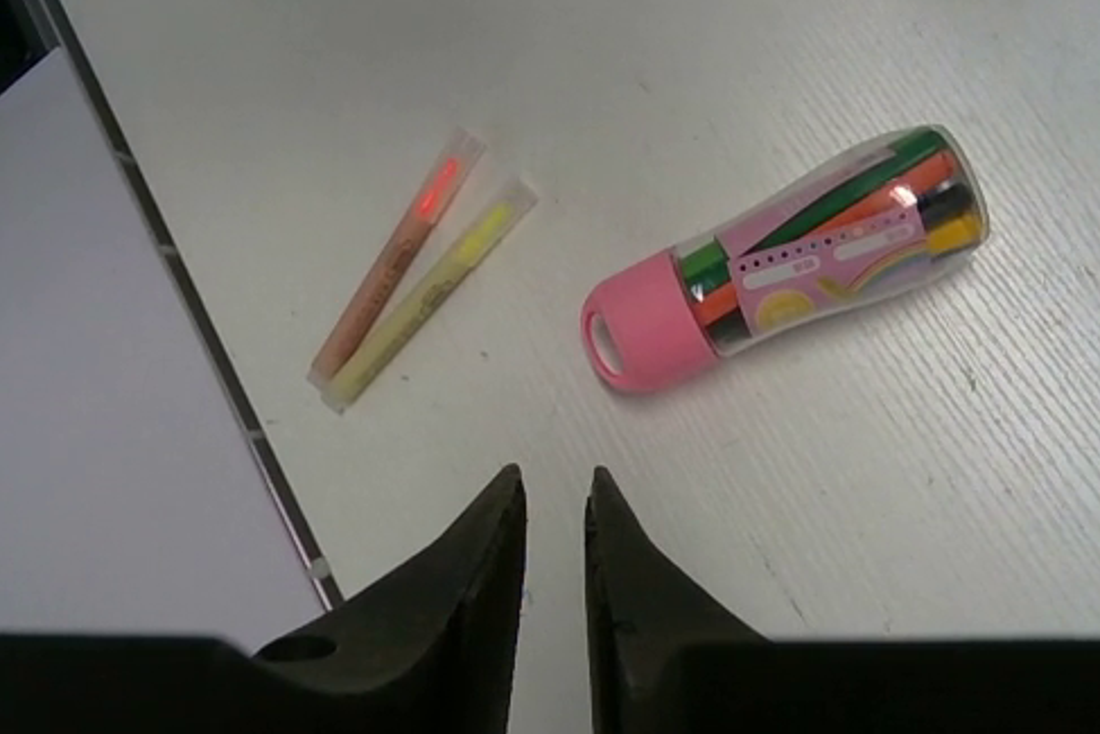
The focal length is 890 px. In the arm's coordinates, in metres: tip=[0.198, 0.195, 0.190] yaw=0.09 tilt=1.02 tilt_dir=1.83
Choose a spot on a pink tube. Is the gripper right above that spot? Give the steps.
Pink tube: at (787, 263)
Where the gripper would land: (707, 488)
Gap right in the picture ≈ 0.032 m
Gap up in the picture ≈ 0.070 m
Picture right, in the arm's axes = (cos(yaw), sin(yaw)) = (cos(0.09), sin(0.09)) = (0.996, 0.090)
Picture up, in the arm's axes = (-sin(yaw), cos(yaw)) = (-0.090, 0.996)
Move = gap right × picture right + gap up × picture up = 0.032 × (0.996, 0.090) + 0.070 × (-0.090, 0.996) = (0.026, 0.073) m
Target = tip + move = (0.198, 0.195) + (0.026, 0.073) = (0.224, 0.268) m
Distance to move = √(0.026² + 0.073²) = 0.077 m
Lined up (within 0.02 m)? 0.077 ≥ 0.02, so no
